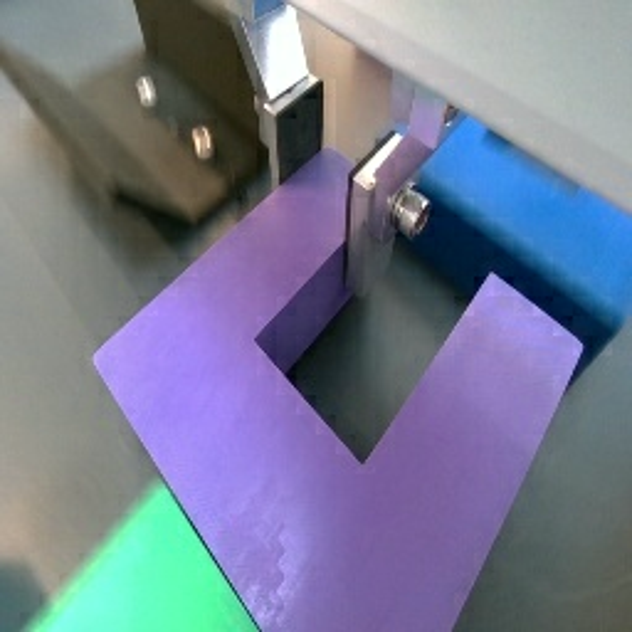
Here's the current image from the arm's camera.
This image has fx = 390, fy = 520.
* **the spot at pixel (507,398) distance to camera:** 113 mm.
* **straight-line distance the spot at pixel (104,67) to the spot at pixel (569,440):** 276 mm.
* **real distance the spot at pixel (507,398) to the spot at pixel (75,339):** 158 mm.
* **the spot at pixel (75,339) to the spot at pixel (598,265) depth separation:** 23 mm.
* **d(the spot at pixel (75,23), the spot at pixel (598,265)):** 329 mm.
